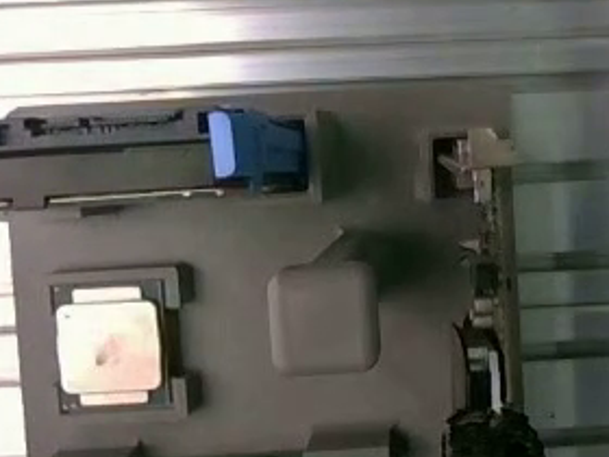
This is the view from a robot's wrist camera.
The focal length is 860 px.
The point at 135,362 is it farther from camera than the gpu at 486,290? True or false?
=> True
